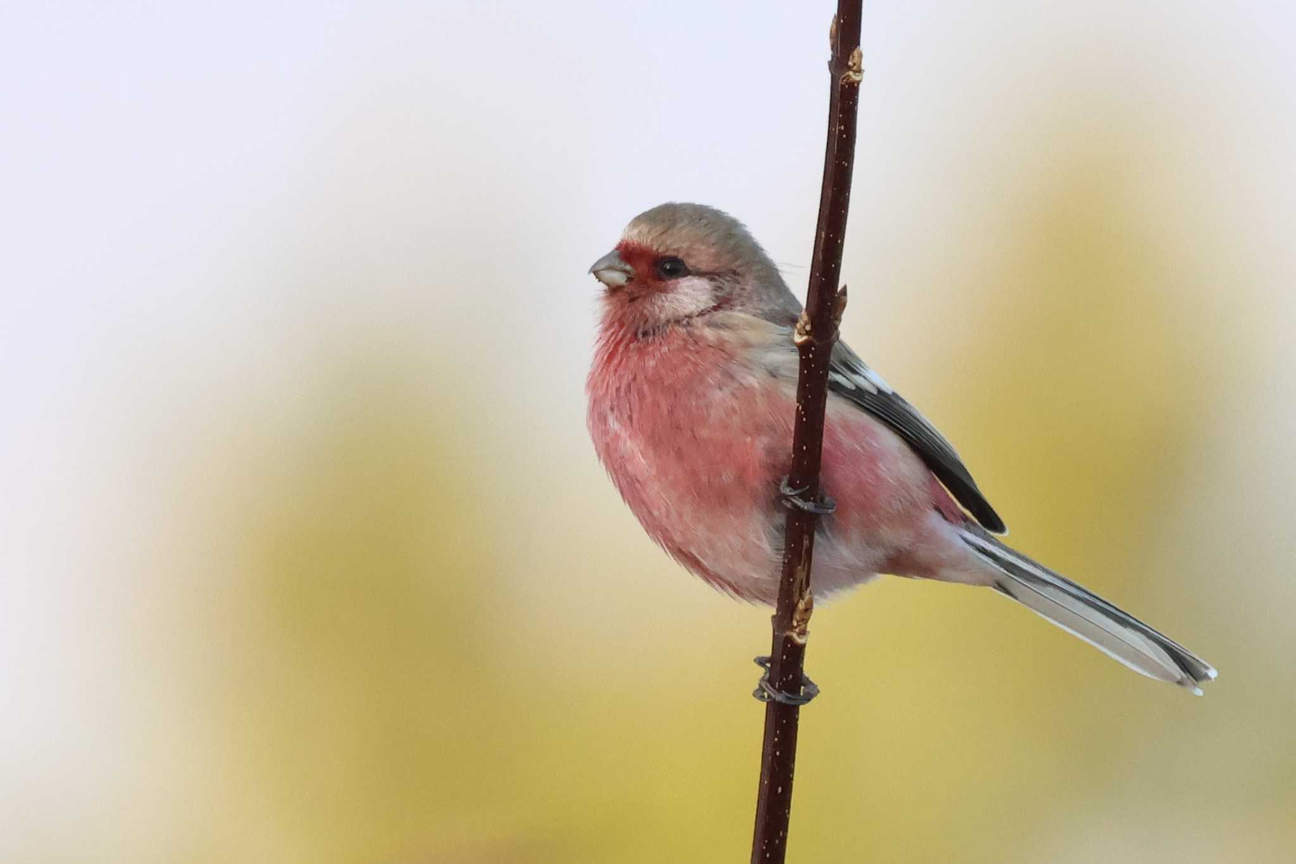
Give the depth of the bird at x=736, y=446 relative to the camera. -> 13.0 in or so.
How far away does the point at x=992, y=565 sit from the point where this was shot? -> I'd estimate 14.3 in.
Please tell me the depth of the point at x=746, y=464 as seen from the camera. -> The depth is 12.9 in.
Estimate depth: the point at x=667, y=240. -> About 13.6 in from the camera.
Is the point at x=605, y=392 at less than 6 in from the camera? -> no
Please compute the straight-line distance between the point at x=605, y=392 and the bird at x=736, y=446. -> I'd say 1.1 in.
